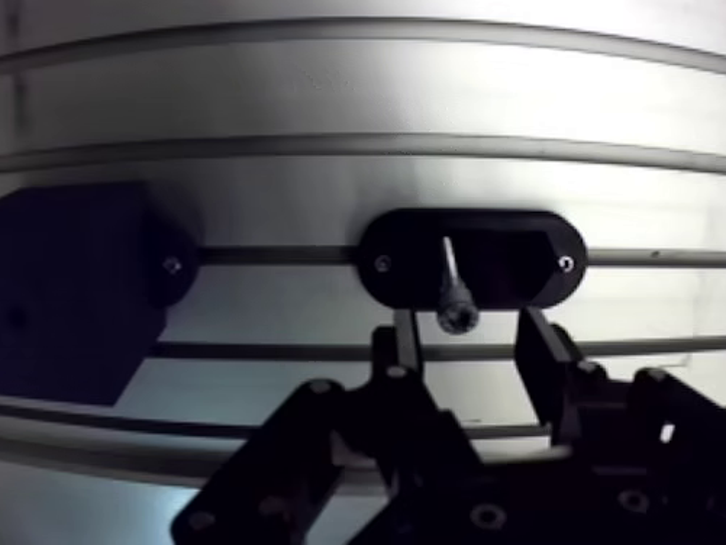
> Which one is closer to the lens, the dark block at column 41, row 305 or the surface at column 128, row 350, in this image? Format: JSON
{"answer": "dark block at column 41, row 305"}
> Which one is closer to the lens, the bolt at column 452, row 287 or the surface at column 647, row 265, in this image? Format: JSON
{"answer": "bolt at column 452, row 287"}
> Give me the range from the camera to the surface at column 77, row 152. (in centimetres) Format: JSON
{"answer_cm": 23.7}
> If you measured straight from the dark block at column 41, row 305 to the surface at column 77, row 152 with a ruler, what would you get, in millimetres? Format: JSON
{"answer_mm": 89}
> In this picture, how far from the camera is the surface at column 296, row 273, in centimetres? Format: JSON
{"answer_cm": 25.3}
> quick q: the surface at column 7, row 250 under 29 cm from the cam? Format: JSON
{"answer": true}
